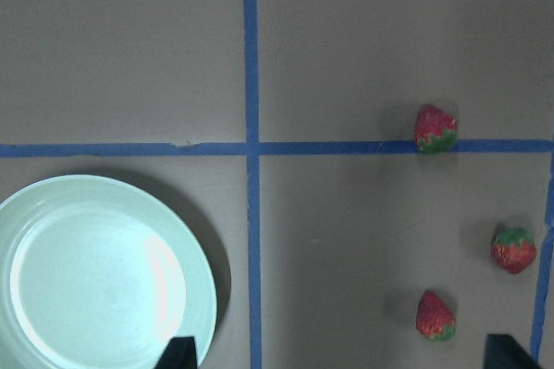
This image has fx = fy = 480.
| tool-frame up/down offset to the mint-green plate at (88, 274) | 41 millimetres down |
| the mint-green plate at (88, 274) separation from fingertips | 297 millimetres |
